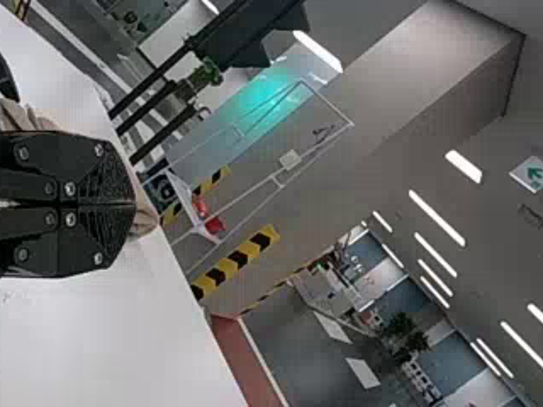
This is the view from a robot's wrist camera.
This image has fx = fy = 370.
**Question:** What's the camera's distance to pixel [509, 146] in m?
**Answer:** 3.15 metres.

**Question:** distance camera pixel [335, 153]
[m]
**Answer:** 2.41 metres.

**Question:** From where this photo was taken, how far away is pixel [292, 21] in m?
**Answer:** 2.41 metres.

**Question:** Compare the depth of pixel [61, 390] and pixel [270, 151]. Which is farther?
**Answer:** Pixel [270, 151].

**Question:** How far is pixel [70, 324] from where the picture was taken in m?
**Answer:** 0.32 metres.

